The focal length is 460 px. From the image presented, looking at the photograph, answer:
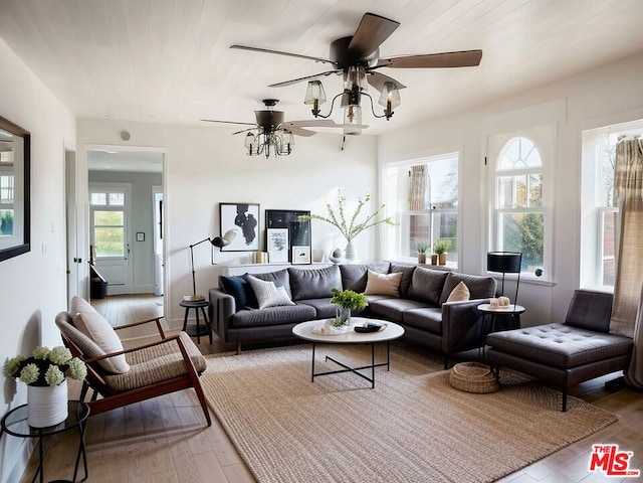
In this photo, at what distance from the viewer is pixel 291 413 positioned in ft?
11.0

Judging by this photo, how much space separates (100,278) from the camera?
30.5 ft

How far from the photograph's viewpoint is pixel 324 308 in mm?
5297

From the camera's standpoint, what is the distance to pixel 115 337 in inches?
135

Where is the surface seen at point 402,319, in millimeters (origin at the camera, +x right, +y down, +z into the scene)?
(862, 830, 4918)

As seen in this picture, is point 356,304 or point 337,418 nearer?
point 337,418

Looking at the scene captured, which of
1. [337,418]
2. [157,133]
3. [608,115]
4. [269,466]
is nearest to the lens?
[269,466]

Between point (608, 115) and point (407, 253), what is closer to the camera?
point (608, 115)

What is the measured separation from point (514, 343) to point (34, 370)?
3.29 m

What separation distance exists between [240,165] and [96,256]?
16.9ft

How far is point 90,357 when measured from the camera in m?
3.00

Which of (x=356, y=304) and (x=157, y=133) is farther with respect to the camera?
(x=157, y=133)

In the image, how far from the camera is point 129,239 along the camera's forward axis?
32.6 ft

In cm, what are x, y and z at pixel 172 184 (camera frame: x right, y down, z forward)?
(-196, -74, 605)

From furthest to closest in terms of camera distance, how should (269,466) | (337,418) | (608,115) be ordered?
(608,115), (337,418), (269,466)

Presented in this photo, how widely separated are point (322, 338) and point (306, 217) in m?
2.77

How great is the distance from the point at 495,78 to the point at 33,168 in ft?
13.1

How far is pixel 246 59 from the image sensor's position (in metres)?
3.61

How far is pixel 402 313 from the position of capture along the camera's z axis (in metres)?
4.92

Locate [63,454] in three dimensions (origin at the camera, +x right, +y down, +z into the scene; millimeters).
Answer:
(-1567, 1292, 2805)

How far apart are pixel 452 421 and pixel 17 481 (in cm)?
265

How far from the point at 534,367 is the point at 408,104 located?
307cm

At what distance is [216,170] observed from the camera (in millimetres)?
6258
